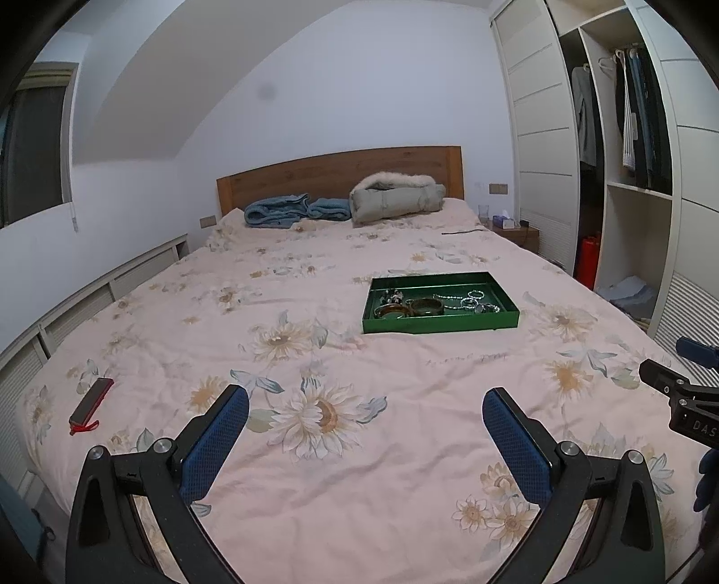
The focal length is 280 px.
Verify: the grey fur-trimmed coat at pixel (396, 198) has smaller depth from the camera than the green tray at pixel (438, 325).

no

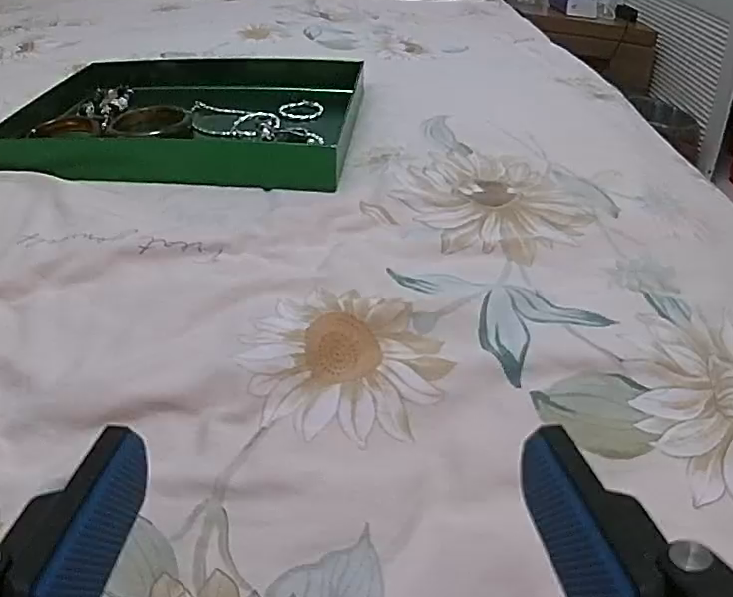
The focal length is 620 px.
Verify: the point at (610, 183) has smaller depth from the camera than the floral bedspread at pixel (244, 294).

no

